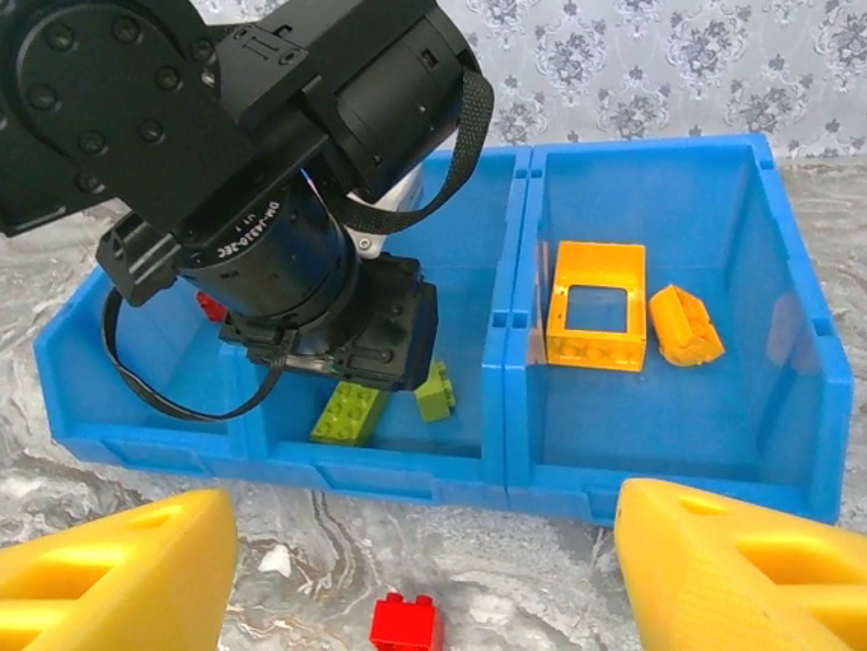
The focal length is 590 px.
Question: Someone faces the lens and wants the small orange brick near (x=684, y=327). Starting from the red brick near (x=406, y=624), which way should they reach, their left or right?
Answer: Left.

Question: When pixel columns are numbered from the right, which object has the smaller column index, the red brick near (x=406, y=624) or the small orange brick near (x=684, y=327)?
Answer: The small orange brick.

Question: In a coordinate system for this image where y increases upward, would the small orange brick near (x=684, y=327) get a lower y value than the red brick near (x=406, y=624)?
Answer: No.

